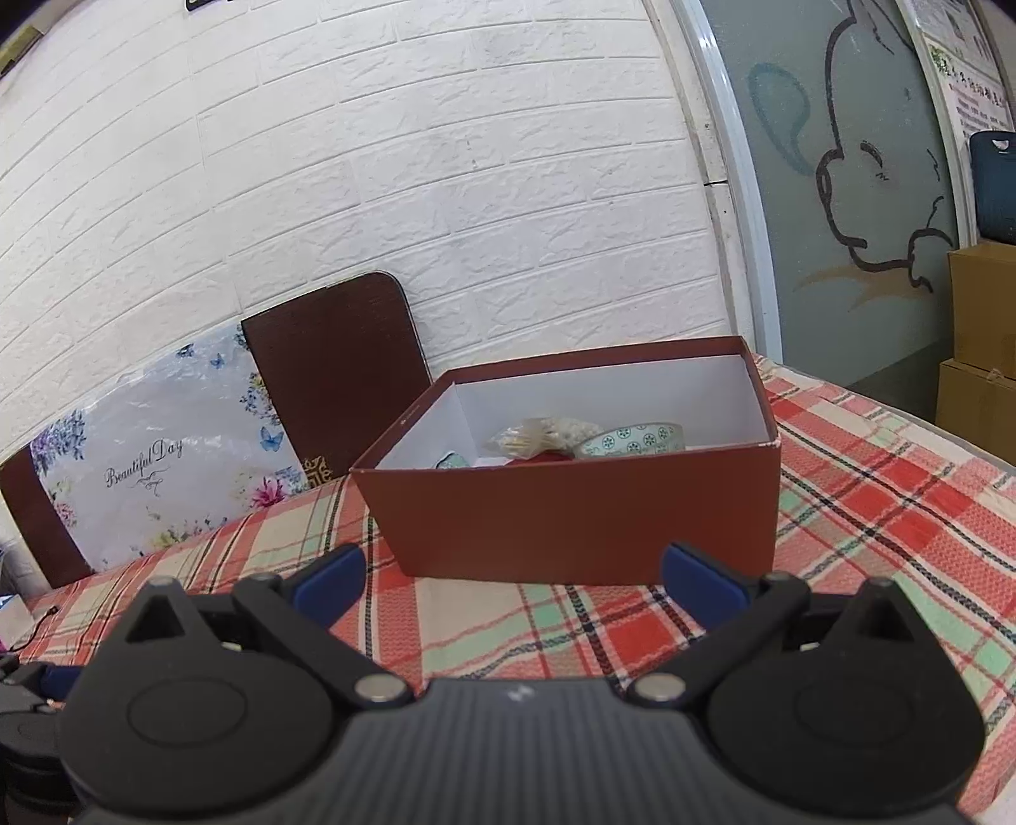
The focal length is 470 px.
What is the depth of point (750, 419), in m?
0.33
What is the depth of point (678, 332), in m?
0.65
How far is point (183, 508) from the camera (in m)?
0.52
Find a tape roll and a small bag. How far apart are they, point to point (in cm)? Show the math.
Tape roll: pixel (635, 440), depth: about 37.9 cm
Small bag: pixel (540, 437), depth: about 37.2 cm
Offset in the image plane: about 7.9 cm
Depth offset = 37.9 - 37.2 = 0.7 cm
Distance = sqrt(offset in the image plane^2 + depth offset^2) = sqrt(7.9^2 + 0.7^2) = 7.9 cm
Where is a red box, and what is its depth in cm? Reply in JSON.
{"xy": [571, 508], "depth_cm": 26.0}
